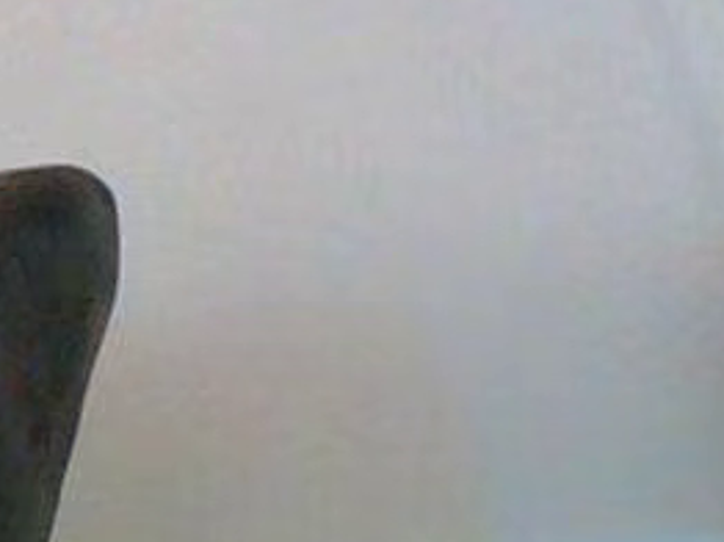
The spot at (573, 394) has a depth from the camera of 4.5 inches.
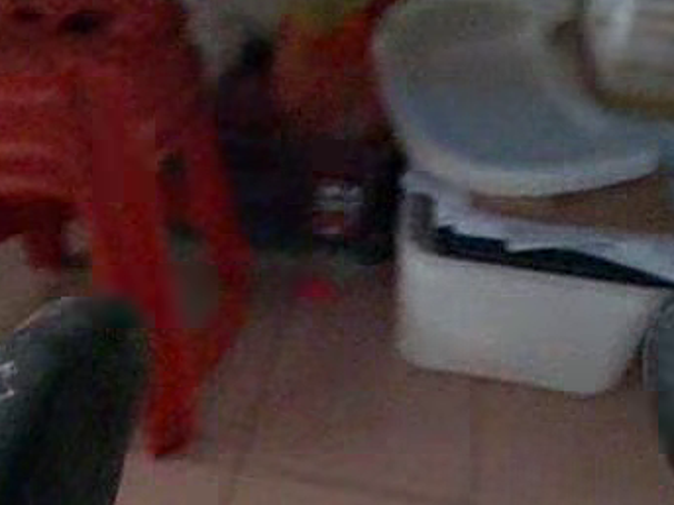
The spot at (445, 52) has a depth from the camera of 41.3 inches.
